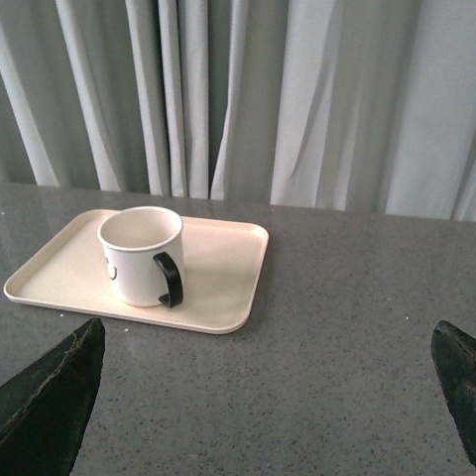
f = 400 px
Is the mug at column 147, row 267 less than 76 centimeters from where the fingers end? Return a boolean.
true

